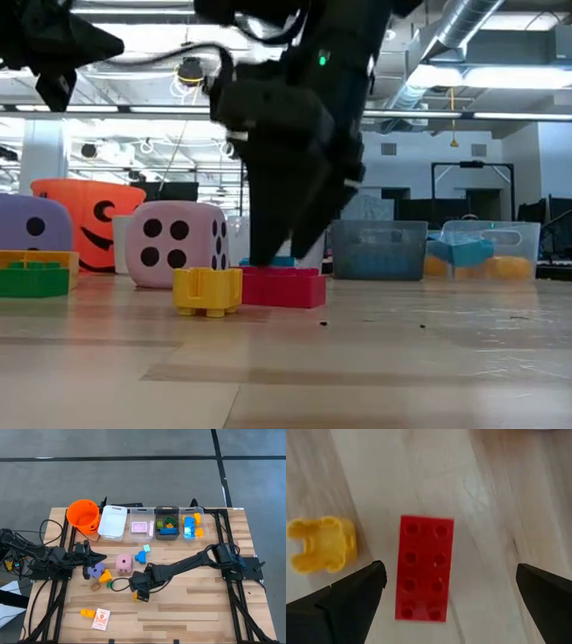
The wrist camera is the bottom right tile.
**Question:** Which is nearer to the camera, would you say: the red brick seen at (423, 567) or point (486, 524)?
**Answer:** The red brick seen at (423, 567).

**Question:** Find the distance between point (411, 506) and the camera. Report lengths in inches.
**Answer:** ~5.4 in.

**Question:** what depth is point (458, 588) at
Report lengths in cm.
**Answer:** ~14.0 cm.

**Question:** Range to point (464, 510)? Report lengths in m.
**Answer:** ~0.137 m.

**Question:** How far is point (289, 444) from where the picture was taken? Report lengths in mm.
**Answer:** ~132 mm.

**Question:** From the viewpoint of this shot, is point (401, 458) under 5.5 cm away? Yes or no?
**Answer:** No.

